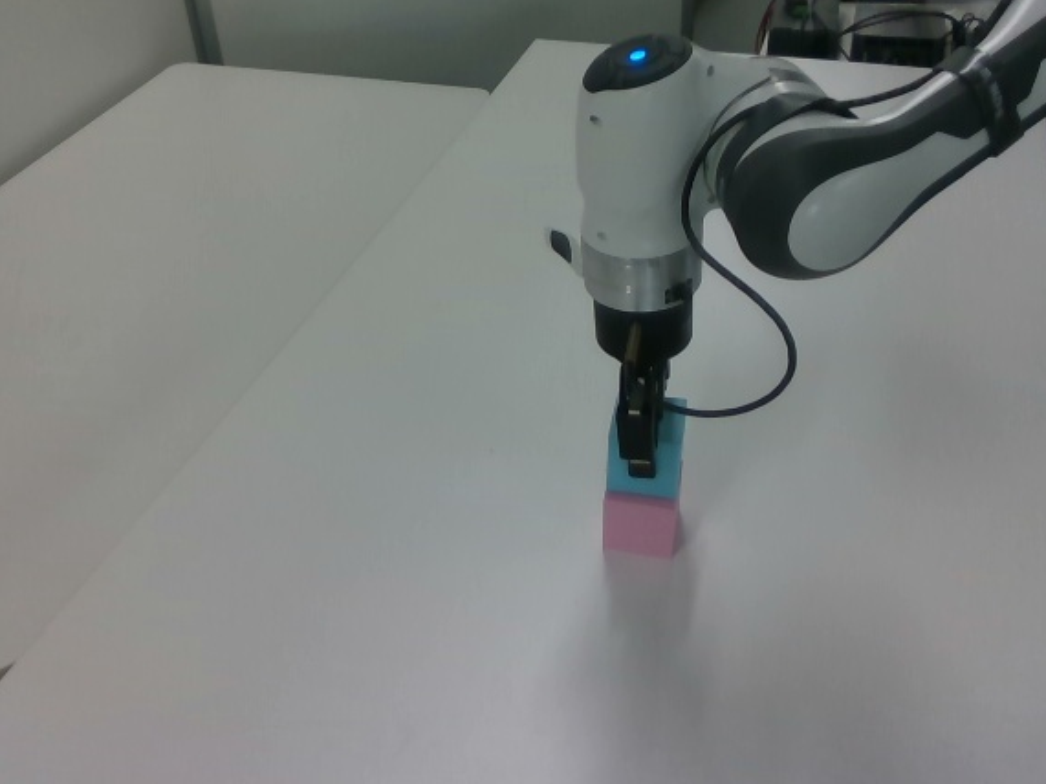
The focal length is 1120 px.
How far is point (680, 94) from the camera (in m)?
0.70
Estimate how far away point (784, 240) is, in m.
0.68
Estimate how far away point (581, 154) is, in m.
0.75
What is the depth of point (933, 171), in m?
0.67
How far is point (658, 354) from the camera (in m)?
0.83
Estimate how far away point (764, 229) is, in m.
0.68
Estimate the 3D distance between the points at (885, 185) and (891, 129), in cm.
3.3
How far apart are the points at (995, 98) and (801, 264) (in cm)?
14.6
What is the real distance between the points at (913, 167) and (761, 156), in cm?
8.8
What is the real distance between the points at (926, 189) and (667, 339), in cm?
21.4
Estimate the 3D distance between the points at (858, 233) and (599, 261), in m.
0.18
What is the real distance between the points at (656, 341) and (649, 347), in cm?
0.7
